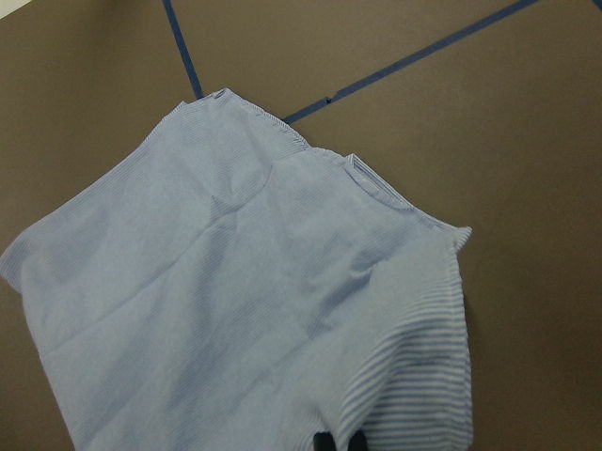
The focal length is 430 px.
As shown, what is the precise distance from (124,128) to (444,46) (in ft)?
1.202

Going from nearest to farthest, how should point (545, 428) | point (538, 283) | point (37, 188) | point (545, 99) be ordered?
point (545, 428), point (538, 283), point (545, 99), point (37, 188)

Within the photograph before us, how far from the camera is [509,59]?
1.350ft

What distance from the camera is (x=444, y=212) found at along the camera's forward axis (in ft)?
1.242

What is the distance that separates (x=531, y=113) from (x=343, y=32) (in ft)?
0.694

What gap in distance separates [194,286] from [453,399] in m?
0.292

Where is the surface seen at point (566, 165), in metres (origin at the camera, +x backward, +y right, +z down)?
(-0.366, 0.223, -0.049)

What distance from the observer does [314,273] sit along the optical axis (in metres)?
0.389

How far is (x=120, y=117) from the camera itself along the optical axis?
0.521 meters

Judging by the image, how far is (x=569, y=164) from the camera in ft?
1.198

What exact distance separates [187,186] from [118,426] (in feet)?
0.772

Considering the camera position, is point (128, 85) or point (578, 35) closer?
point (578, 35)

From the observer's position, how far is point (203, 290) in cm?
41.0

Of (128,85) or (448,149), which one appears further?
(128,85)

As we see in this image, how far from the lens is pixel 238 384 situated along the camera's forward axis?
0.377m

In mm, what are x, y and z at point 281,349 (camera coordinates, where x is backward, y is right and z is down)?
(-378, -18, 110)

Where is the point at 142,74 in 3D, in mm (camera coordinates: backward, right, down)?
(-535, -196, -184)

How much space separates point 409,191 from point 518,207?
0.090 metres

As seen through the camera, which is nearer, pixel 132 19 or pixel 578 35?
pixel 578 35

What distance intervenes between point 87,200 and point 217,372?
0.247 metres

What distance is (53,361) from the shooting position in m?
0.426

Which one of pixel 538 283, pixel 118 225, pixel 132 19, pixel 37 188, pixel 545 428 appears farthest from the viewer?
pixel 132 19

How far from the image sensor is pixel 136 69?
541 millimetres
